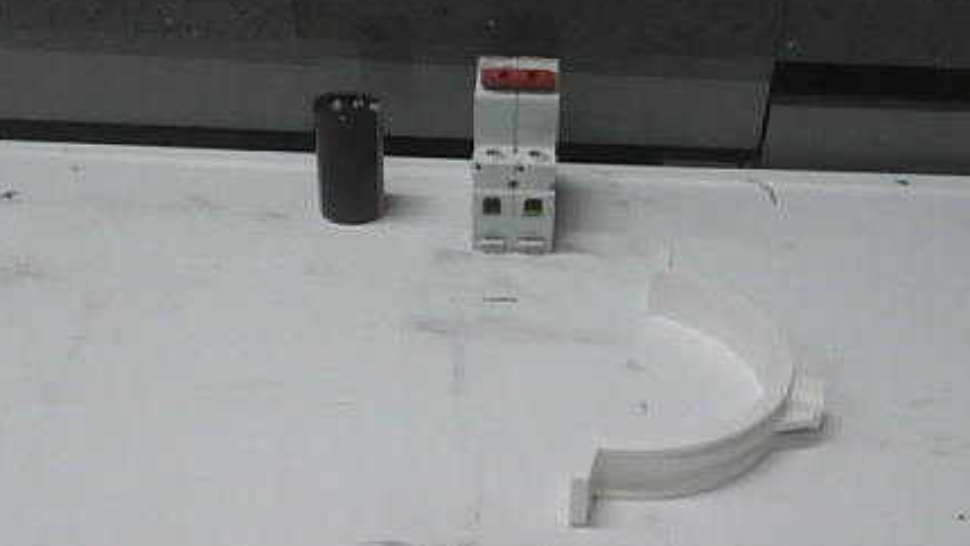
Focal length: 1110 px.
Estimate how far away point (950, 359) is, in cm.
43.1
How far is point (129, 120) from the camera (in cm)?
55.9
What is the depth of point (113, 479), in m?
0.36
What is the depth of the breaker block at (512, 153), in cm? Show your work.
True span ~ 3.5 cm
Endpoints: (471, 152), (555, 155)
Span in the image = sqrt((555 - 471)**2 + (155 - 152)**2) = 84 px
Distance = focal length * true span / span in the image = 1110 * 3.5 / 84 = 46.2 cm
